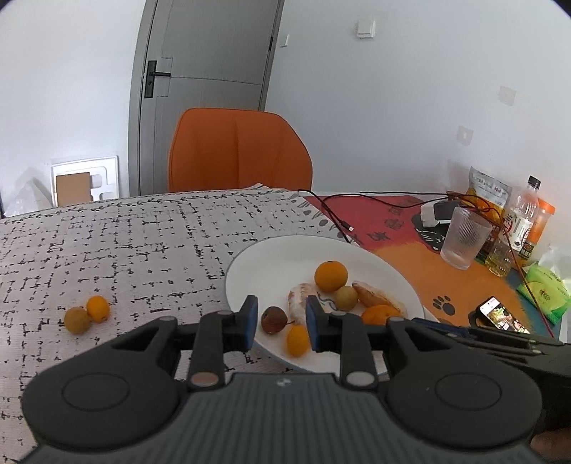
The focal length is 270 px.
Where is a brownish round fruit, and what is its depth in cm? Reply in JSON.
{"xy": [345, 297], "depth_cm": 26.9}
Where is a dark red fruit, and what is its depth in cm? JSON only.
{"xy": [273, 319], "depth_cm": 22.8}
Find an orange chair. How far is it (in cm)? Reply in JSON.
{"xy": [239, 150], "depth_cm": 79.1}
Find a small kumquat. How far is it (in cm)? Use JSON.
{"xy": [298, 339], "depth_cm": 21.1}
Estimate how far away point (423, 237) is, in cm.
52.1
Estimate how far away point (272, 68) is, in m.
1.506
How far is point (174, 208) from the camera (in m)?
0.428
